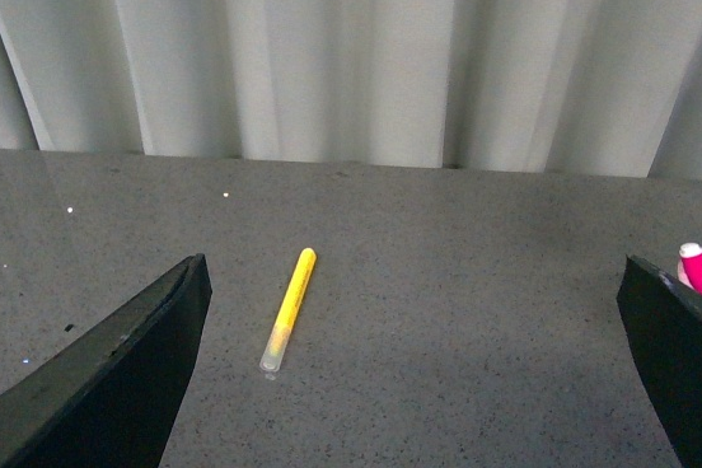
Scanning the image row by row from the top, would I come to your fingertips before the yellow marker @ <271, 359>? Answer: yes
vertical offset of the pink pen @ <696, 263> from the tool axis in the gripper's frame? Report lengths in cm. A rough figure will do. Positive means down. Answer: 17
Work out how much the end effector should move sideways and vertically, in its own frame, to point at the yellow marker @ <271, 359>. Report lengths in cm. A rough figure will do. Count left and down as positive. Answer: 8, 26
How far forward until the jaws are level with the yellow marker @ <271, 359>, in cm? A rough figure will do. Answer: 19
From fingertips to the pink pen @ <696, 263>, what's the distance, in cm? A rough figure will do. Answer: 36
